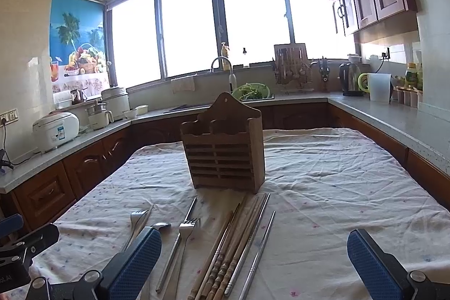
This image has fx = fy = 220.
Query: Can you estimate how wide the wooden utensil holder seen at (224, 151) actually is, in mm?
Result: 157 millimetres.
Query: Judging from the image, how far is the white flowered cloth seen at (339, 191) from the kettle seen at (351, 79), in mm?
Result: 1221 millimetres.
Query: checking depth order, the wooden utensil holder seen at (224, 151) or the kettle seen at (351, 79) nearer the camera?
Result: The wooden utensil holder.
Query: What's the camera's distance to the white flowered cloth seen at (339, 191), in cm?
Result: 38.2 centimetres.
